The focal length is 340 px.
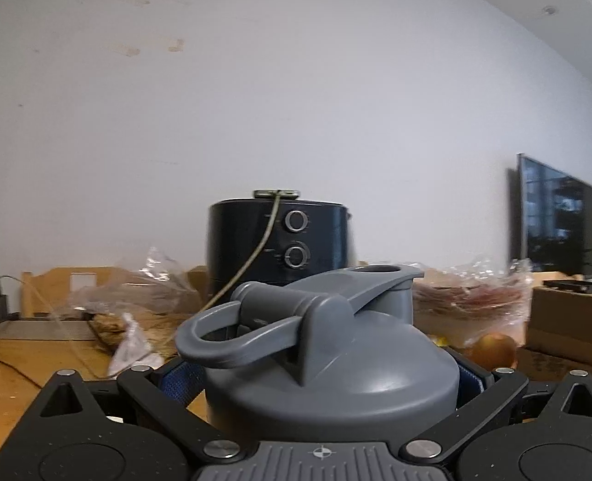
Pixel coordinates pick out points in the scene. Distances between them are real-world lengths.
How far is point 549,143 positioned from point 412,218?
3.690 feet

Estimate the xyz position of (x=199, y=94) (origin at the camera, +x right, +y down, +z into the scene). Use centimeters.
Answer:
(-29.2, -44.0, 93.1)

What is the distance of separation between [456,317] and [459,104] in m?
1.068

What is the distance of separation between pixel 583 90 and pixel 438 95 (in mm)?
1707

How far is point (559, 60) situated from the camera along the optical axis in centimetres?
156.8

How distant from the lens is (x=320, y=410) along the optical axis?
0.243ft

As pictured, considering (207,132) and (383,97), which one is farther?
(383,97)

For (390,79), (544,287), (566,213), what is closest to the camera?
(544,287)

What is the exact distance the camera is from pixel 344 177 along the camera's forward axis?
107.2 cm

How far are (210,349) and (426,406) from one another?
58 mm

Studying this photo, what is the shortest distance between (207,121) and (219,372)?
37.93 inches

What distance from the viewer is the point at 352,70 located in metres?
1.084

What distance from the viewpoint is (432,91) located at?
1.189m

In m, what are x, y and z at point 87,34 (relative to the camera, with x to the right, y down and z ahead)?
(-0.690, -0.683, 0.807)

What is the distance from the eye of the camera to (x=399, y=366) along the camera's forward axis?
3.37 inches

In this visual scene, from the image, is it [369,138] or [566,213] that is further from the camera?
[566,213]

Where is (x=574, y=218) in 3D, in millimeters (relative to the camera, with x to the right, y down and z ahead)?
(1506, -160, 1404)

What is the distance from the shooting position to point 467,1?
1.293m

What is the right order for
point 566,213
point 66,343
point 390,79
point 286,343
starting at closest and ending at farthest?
point 286,343
point 66,343
point 390,79
point 566,213

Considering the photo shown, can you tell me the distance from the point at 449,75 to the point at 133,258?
134.5 centimetres

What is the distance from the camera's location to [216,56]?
3.096 ft

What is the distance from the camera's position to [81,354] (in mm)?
557
